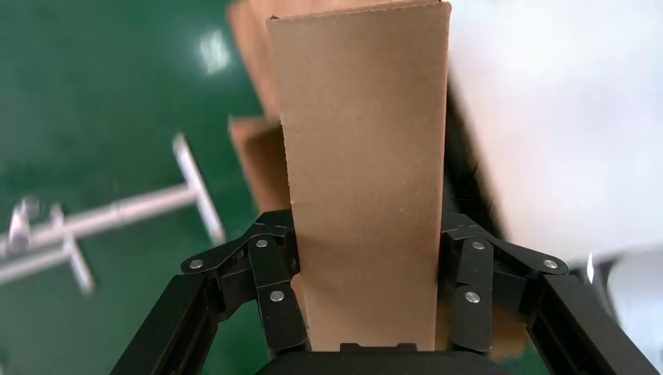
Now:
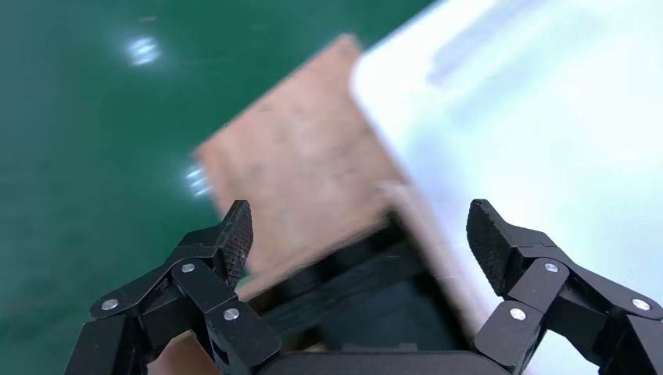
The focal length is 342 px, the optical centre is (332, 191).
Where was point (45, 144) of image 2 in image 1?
out of view
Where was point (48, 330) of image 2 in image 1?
[152, 131]
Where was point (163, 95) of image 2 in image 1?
out of view
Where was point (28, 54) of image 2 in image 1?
out of view
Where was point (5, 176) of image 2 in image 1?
out of view
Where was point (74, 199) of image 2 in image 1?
[174, 24]
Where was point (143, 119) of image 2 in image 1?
out of view
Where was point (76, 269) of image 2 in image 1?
[174, 84]
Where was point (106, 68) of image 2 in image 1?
out of view
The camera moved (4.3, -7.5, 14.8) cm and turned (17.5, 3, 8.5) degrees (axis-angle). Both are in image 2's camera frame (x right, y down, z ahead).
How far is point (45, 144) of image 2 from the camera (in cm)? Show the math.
Match in image 1: out of view, so can't triangulate
Estimated depth: about 52.6 cm
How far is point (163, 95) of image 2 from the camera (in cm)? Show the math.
Match in image 1: out of view, so can't triangulate
Estimated depth: about 48.0 cm
